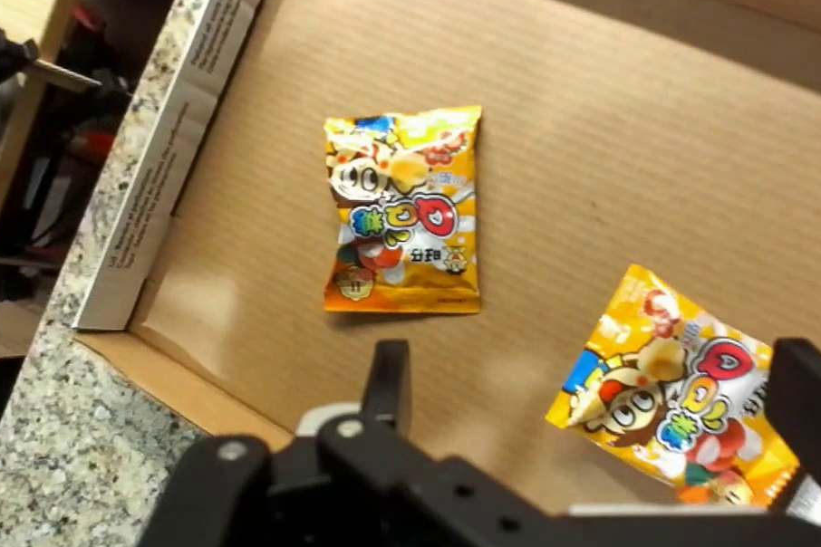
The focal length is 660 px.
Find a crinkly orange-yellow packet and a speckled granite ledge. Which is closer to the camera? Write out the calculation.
Crinkly orange-yellow packet: at (661, 398), depth ≈ 32.1 cm
Speckled granite ledge: at (90, 443), depth ≈ 44.6 cm
Compare the depths: 32.1 < 44.6
Closer: crinkly orange-yellow packet
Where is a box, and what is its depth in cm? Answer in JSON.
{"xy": [742, 121], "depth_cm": 32.9}
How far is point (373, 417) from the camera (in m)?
0.12
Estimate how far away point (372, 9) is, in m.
0.39
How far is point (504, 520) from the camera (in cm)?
8.6
